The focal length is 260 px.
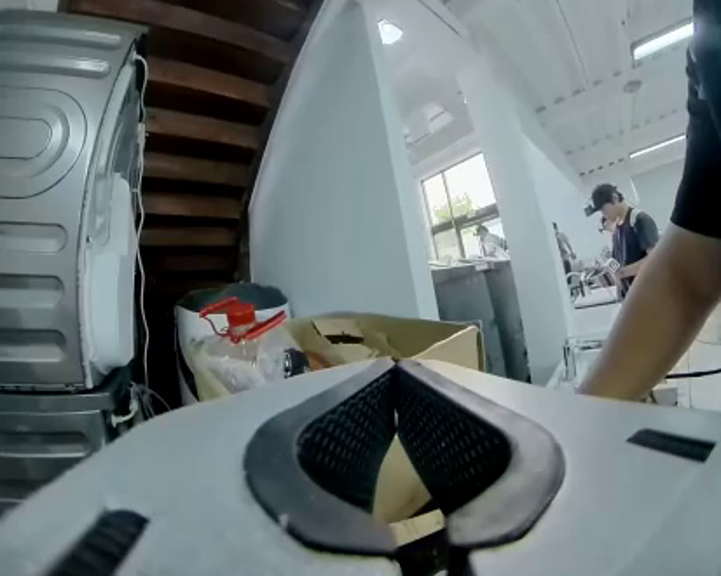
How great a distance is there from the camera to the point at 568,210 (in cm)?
394.6

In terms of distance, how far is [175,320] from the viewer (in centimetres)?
120.7

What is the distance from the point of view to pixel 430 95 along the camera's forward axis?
7.961 feet

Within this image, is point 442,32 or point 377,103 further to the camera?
point 442,32

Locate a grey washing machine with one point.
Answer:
[18,208]

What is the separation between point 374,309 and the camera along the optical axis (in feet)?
3.20

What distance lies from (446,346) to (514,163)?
126.0 cm

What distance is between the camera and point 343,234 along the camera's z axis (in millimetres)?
1092

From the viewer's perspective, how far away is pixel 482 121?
1286mm

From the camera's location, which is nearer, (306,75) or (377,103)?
(377,103)

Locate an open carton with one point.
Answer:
(390, 341)

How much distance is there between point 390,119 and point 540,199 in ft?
3.07

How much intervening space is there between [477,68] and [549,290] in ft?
4.81

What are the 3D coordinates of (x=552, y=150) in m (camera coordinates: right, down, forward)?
(2.741, -1.865, 2.802)

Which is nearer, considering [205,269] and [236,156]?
[236,156]

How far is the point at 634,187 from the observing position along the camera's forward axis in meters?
3.55

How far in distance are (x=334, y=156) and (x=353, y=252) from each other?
46.5 centimetres

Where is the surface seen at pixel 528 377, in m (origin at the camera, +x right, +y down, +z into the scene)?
(1.017, 0.605, 1.456)

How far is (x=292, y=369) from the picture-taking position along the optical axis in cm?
55.9
